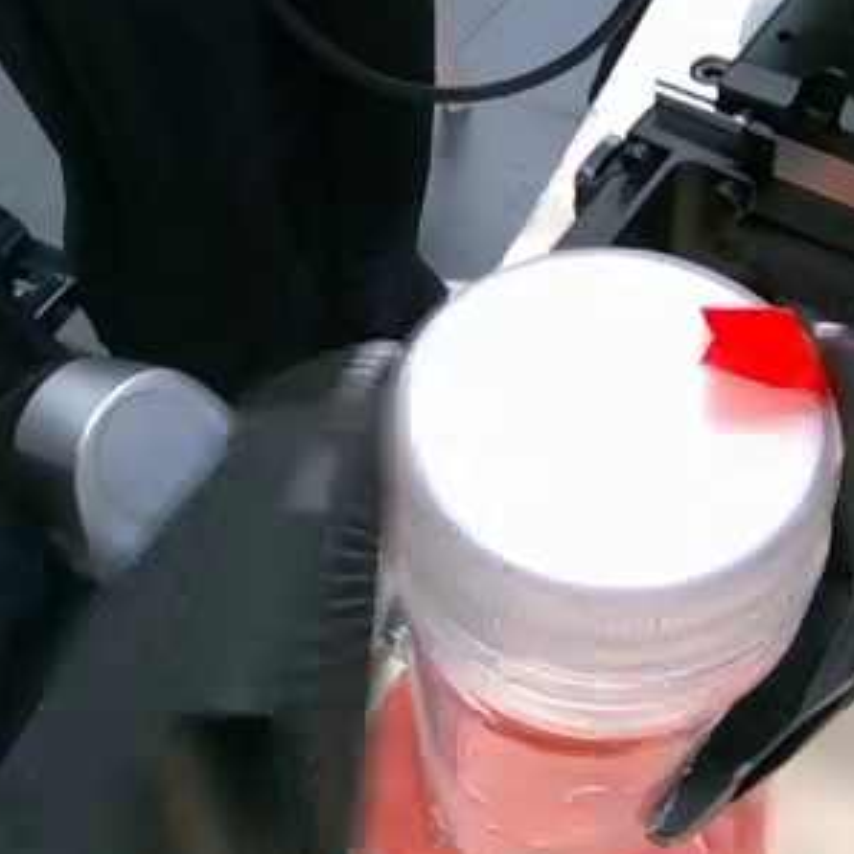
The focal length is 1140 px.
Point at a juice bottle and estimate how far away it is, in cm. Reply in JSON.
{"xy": [608, 510], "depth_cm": 8.4}
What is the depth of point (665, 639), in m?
0.086
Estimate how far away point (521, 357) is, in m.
0.094
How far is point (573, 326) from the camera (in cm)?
9.6
